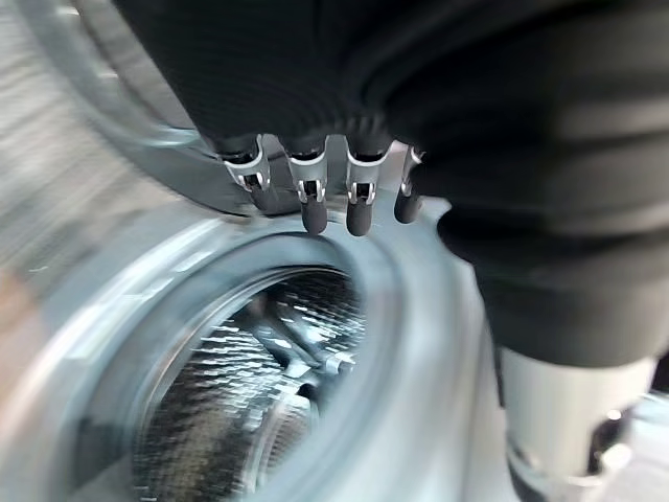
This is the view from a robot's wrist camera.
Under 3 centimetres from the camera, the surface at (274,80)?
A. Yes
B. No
B.
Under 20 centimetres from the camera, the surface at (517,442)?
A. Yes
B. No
A.
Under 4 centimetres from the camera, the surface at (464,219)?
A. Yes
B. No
B.
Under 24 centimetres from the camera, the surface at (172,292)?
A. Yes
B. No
B.
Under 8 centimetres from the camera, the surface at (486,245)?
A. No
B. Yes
B.
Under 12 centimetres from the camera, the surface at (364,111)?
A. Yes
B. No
A.
